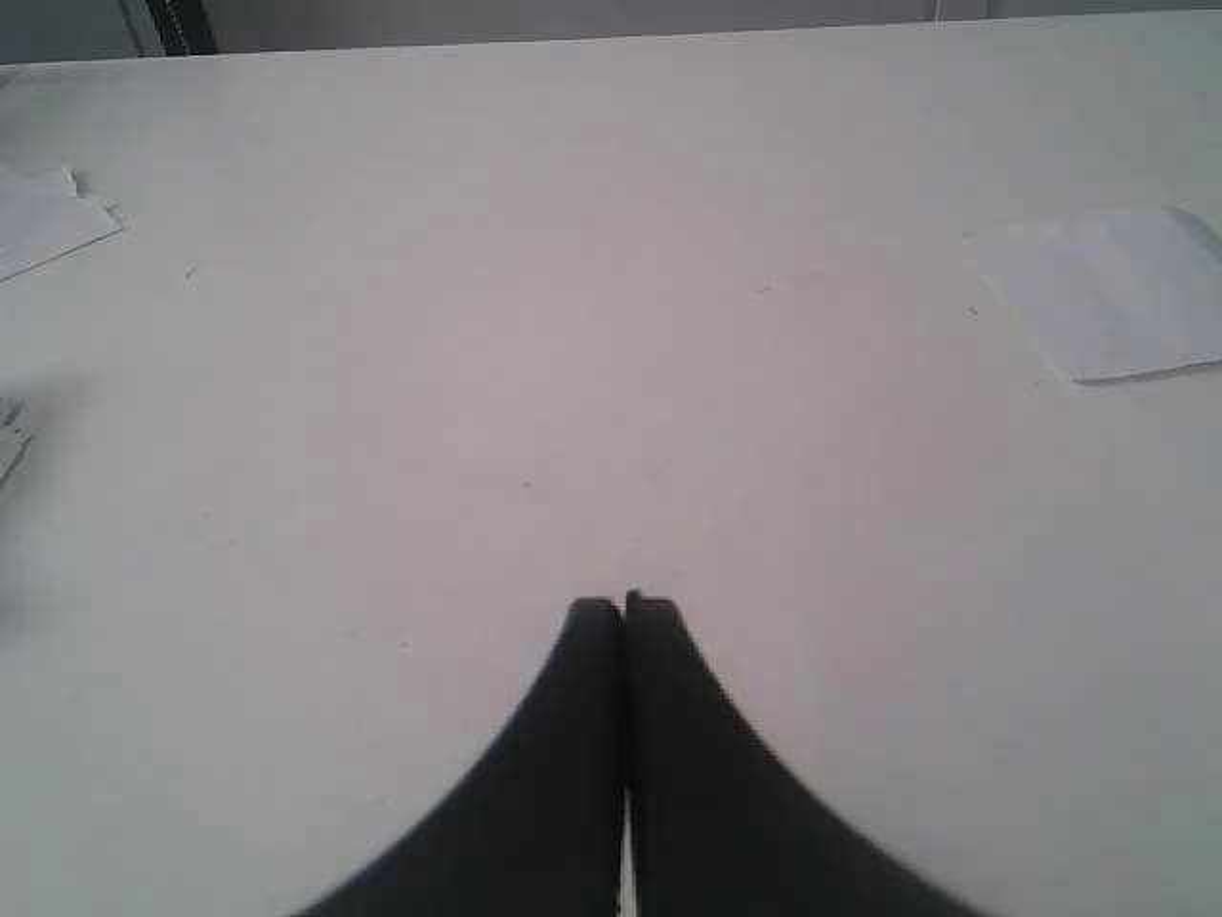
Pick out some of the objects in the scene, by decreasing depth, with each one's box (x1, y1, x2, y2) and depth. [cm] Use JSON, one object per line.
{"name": "white paper sheet", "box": [0, 166, 122, 281], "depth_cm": 51.3}
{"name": "white paper sheet", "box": [970, 208, 1222, 380], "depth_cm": 40.4}

